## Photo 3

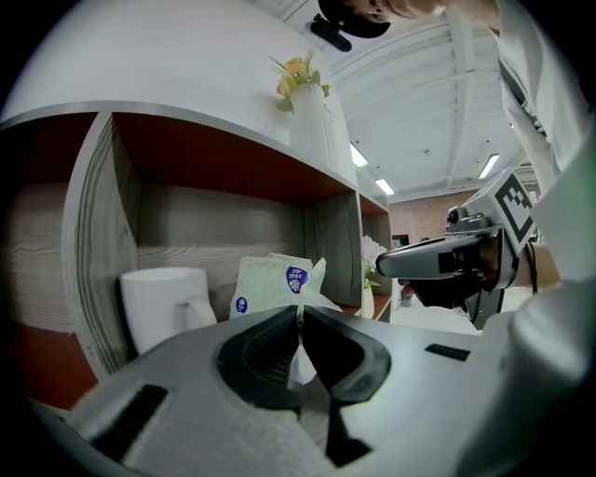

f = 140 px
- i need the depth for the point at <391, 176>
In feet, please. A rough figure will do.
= 11
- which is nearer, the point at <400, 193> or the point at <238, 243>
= point at <238, 243>
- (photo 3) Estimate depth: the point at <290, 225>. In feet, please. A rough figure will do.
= 1
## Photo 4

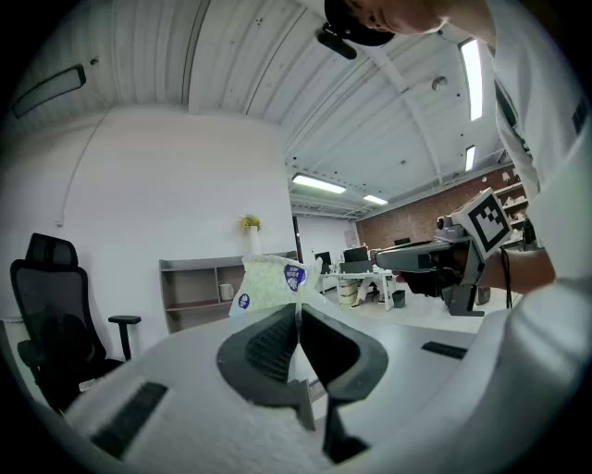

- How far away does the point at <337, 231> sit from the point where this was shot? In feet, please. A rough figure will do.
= 17
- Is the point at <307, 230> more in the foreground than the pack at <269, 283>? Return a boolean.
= false
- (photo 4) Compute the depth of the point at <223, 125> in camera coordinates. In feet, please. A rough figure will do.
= 3
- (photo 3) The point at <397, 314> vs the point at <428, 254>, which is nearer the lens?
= point at <428, 254>
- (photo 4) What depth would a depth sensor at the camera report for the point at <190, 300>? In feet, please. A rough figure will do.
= 2
